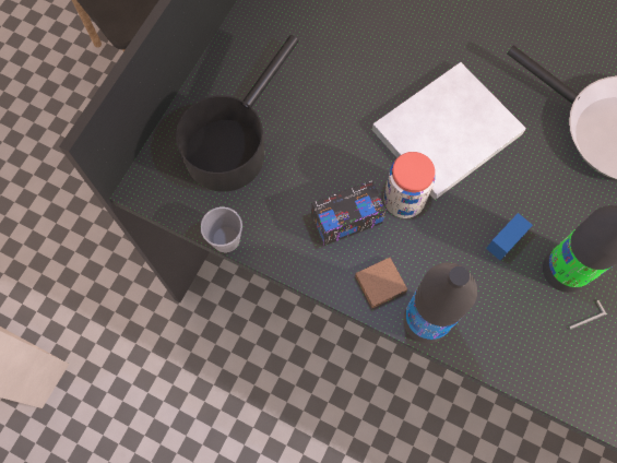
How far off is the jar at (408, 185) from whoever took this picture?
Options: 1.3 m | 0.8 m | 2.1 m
1.3 m

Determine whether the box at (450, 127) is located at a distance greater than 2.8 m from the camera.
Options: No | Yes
No

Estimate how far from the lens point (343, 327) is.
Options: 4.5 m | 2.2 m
2.2 m

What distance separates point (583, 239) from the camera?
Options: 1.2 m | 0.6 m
1.2 m

